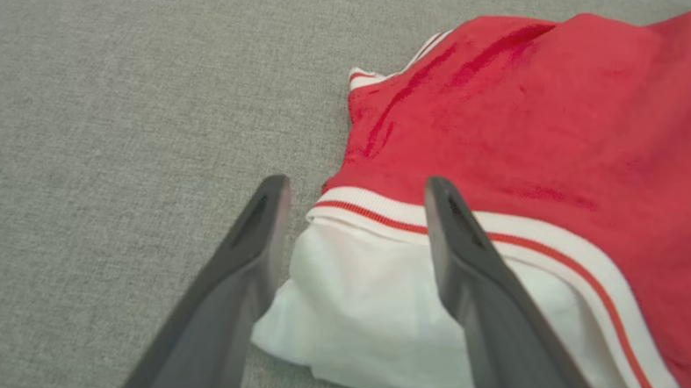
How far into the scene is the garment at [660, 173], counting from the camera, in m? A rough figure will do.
0.17 meters.
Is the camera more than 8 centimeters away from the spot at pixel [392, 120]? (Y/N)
Y.
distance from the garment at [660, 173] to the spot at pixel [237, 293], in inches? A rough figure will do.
7 inches.
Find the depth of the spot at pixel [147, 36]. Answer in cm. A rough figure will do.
23 centimeters.
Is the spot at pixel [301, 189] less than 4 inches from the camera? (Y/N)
N.
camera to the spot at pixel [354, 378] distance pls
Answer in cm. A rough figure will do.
14 centimeters.
